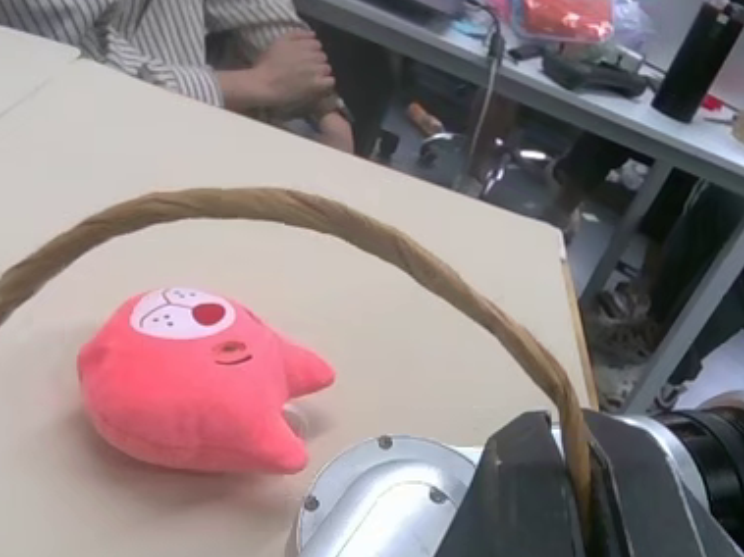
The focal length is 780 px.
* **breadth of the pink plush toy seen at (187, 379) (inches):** 3
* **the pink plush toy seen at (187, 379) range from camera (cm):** 32
